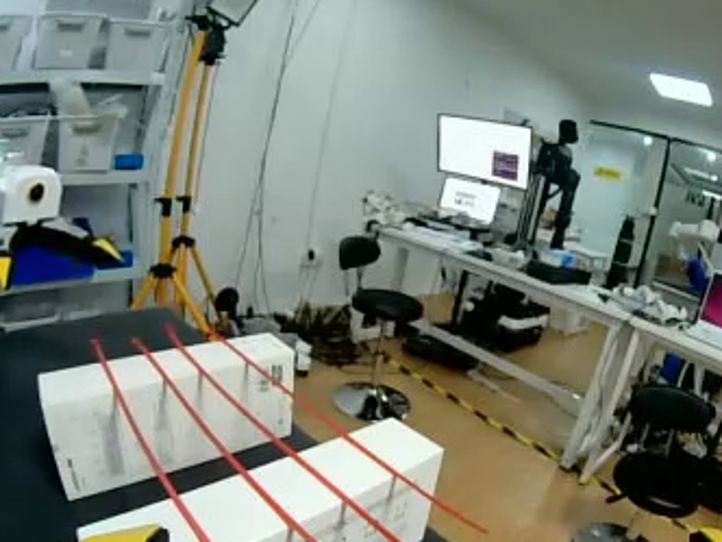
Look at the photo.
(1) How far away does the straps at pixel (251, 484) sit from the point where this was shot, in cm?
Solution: Roughly 27.6cm
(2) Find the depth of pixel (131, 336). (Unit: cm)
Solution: Roughly 72.4cm
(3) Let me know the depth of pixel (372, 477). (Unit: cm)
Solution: Roughly 30.4cm
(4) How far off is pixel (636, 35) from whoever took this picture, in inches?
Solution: Roughly 111.4in
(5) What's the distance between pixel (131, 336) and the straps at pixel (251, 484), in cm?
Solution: Roughly 55.5cm
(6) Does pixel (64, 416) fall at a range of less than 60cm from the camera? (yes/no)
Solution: Yes
